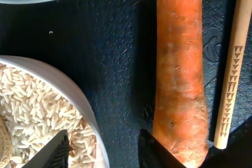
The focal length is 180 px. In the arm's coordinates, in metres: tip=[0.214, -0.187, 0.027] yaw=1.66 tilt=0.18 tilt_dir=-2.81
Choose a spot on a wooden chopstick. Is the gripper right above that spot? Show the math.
Wooden chopstick: at (233, 69)
Going straight down, the gripper lands at: (105, 108)
Offset right in the picture ≈ 0.077 m
Offset up in the picture ≈ 0.032 m
Picture right, in the arm's axes = (cos(yaw), sin(yaw)) = (cos(1.66), sin(1.66)) = (-0.089, 0.996)
Picture up, in the arm's axes = (-sin(yaw), cos(yaw)) = (-0.996, -0.089)
Move = offset right × picture right + offset up × picture up = 0.077 × (-0.089, 0.996) + 0.032 × (-0.996, -0.089) = (-0.039, 0.074) m
Goal = tip + move = (0.214, -0.187) + (-0.039, 0.074) = (0.175, -0.113) m
Length of the move = √((-0.039)² + 0.074²) = 0.084 m
Lined up (within 0.02 m)? 0.084 ≥ 0.02, so no
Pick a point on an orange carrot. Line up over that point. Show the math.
Orange carrot: at (180, 69)
Going straight down, the gripper lands at: (105, 108)
Offset right in the picture ≈ 0.038 m
Offset up in the picture ≈ 0.036 m
Picture right, in the arm's axes = (cos(yaw), sin(yaw)) = (cos(1.66), sin(1.66)) = (-0.089, 0.996)
Picture up, in the arm's axes = (-sin(yaw), cos(yaw)) = (-0.996, -0.089)
Move = offset right × picture right + offset up × picture up = 0.038 × (-0.089, 0.996) + 0.036 × (-0.996, -0.089) = (-0.039, 0.035) m
Goal = tip + move = (0.214, -0.187) + (-0.039, 0.035) = (0.175, -0.152) m
Length of the move = √((-0.039)² + 0.035²) = 0.052 m
Lined up already (within 0.02 m)? 0.052 ≥ 0.02, so no
